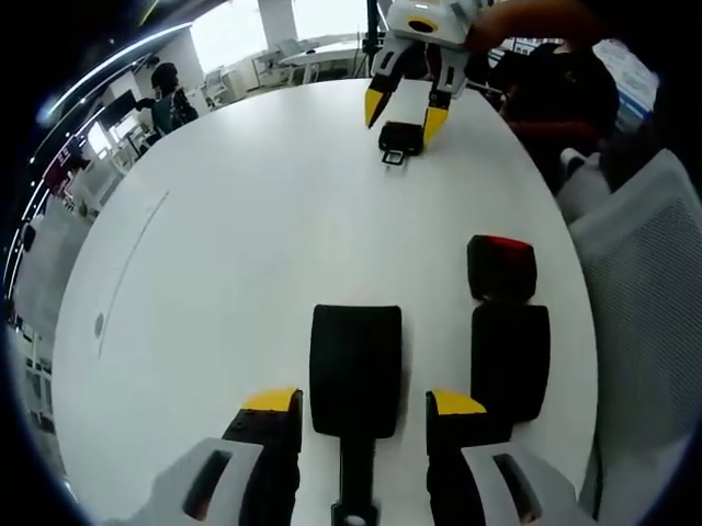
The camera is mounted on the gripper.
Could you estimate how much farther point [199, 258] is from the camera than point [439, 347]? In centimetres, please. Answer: approx. 5.4 cm
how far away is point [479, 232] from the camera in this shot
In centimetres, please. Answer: approx. 17.9 cm
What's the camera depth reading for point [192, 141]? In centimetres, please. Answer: approx. 37.3 cm
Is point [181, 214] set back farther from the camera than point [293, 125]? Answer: no
